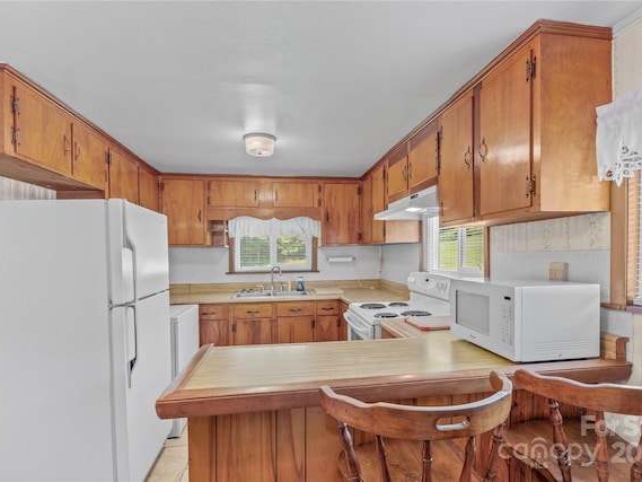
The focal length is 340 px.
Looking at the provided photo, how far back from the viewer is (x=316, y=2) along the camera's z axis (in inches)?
46.2

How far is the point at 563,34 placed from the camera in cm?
128

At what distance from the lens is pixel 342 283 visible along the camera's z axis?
4433 millimetres

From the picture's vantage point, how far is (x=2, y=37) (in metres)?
1.40

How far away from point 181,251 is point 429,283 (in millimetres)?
2966

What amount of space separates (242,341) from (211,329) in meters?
0.34

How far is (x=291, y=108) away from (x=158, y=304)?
4.81ft

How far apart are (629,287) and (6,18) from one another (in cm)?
253

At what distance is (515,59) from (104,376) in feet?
7.78

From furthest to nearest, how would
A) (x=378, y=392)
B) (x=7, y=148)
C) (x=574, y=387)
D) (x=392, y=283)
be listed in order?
(x=392, y=283) > (x=7, y=148) > (x=378, y=392) > (x=574, y=387)

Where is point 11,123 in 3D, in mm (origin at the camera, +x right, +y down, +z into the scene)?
(-1468, -559, 1697)

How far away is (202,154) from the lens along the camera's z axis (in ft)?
10.0

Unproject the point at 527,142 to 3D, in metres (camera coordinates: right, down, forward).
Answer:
(0.84, -0.40, 1.35)

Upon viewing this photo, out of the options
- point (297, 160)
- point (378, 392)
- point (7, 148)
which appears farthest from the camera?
point (297, 160)

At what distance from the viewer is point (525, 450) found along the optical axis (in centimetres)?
119

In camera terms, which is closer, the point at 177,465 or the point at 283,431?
the point at 283,431

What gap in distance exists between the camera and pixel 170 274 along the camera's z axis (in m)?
4.17

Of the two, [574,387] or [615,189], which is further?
[615,189]

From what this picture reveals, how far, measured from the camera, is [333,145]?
2805mm

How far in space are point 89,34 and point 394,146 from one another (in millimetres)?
2106

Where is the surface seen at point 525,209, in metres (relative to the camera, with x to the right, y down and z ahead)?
(0.84, -0.13, 1.37)

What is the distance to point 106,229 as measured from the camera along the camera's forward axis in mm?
1729

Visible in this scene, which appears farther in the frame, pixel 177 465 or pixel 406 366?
pixel 177 465
